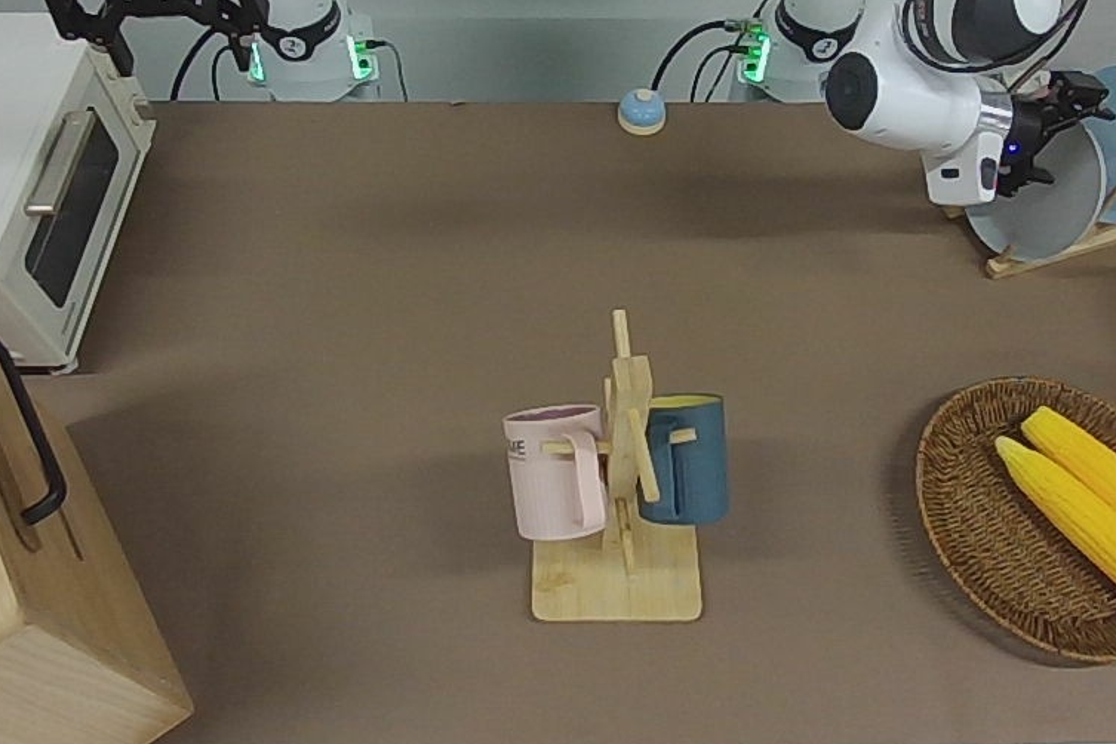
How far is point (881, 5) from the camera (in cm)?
85.9
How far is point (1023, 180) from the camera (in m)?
1.023
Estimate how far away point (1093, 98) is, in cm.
94.1
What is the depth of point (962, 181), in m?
0.903
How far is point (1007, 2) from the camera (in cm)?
75.8
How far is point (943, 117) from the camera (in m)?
0.850
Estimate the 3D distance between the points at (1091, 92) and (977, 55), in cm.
22.4
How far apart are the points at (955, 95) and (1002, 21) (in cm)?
10.2
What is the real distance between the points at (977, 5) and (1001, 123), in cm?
16.4
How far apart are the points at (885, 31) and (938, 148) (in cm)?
13.5
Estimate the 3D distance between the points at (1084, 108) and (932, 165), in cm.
18.6
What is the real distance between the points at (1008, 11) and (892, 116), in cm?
12.6
